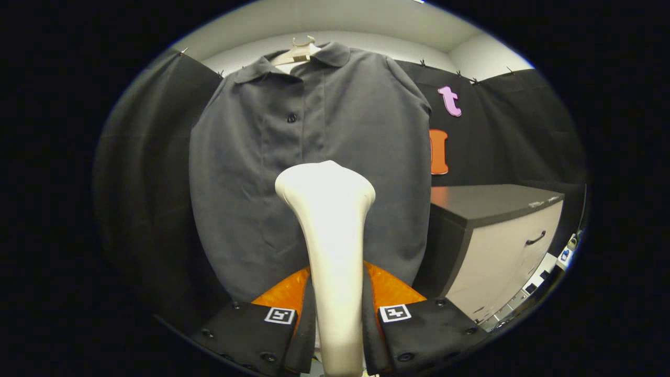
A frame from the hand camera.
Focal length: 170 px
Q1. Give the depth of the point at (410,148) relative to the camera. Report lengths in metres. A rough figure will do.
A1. Roughly 0.24m

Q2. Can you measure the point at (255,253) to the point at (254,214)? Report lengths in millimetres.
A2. Roughly 76mm

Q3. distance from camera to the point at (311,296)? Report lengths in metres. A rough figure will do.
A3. Roughly 0.09m

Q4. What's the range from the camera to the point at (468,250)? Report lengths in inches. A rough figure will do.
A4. Roughly 8in

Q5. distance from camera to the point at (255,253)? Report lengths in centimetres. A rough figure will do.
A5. Roughly 25cm

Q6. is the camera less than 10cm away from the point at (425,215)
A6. No

